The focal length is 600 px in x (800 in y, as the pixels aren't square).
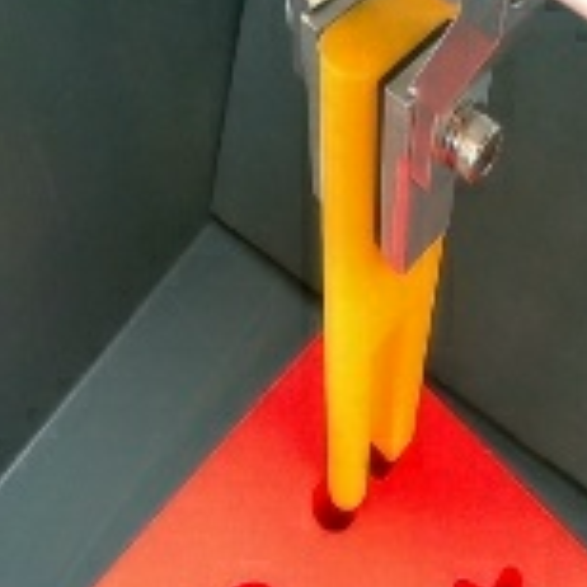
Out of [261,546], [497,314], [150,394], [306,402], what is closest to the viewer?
[261,546]

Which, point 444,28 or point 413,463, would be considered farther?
point 413,463

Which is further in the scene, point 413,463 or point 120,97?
point 120,97

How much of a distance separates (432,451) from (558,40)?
0.151m

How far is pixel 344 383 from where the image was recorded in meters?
0.171

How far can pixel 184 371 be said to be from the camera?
319mm

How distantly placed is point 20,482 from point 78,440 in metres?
0.029

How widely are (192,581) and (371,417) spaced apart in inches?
3.18

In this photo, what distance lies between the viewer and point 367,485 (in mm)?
232

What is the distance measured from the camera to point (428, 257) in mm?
158

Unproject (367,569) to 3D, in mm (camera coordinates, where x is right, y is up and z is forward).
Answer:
(28, -77, 217)

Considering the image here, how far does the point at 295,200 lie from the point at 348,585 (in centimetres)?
17.0

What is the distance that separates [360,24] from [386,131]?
1.7cm

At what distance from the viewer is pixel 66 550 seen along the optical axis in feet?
0.912

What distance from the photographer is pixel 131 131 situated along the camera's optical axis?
0.311 m

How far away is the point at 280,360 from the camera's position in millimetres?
319

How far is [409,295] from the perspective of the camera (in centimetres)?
16.3

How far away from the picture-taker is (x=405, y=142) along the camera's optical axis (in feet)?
0.367

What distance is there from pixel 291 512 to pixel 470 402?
114 mm

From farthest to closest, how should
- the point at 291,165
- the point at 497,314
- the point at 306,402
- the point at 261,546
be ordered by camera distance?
1. the point at 291,165
2. the point at 497,314
3. the point at 306,402
4. the point at 261,546

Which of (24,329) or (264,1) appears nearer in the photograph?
(24,329)

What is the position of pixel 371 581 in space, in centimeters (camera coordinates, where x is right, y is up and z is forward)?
(2.9, -7.9, 21.5)

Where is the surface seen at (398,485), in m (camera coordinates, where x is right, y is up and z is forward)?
(0.042, -0.057, 0.231)
